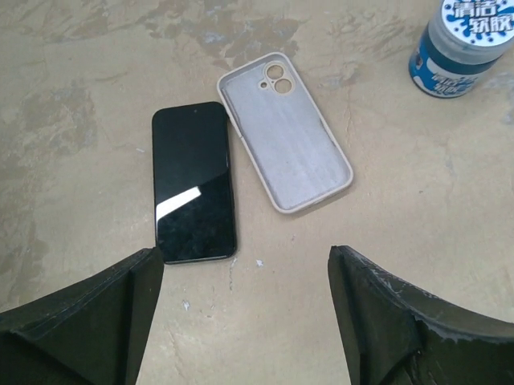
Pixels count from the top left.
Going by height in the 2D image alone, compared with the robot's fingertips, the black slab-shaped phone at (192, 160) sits higher.
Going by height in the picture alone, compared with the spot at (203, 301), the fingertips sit higher.
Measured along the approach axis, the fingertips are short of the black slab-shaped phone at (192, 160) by 15.4 centimeters.
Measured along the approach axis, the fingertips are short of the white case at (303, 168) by 14.6 centimeters.
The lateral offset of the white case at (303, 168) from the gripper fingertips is 4.2 centimeters to the right.
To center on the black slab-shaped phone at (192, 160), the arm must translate left.
